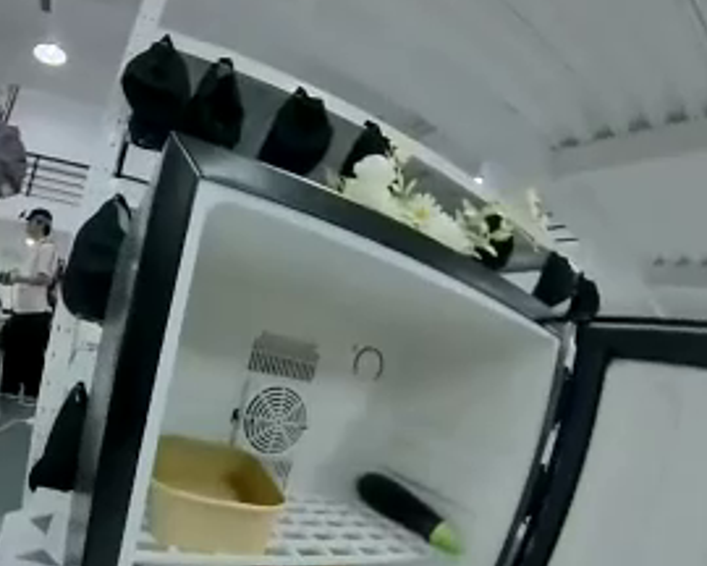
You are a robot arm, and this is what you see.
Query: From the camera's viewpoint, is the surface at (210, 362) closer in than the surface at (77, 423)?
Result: yep
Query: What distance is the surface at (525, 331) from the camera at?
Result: 40.0cm
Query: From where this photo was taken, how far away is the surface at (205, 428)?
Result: 40.0cm
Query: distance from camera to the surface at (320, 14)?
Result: 194.1cm
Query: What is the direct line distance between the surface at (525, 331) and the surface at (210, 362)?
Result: 31.9cm
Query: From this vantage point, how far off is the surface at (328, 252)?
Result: 28.1cm
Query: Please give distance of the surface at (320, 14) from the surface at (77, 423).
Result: 213.8cm
